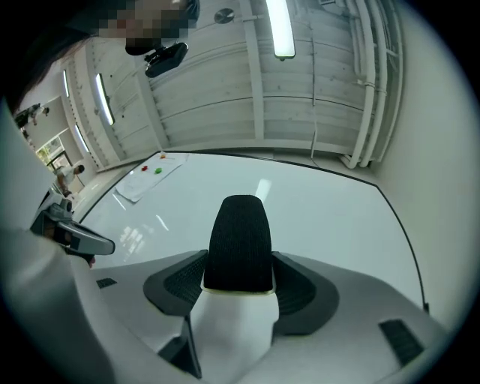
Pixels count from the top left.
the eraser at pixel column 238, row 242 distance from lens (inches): 4
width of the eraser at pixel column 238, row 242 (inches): 2
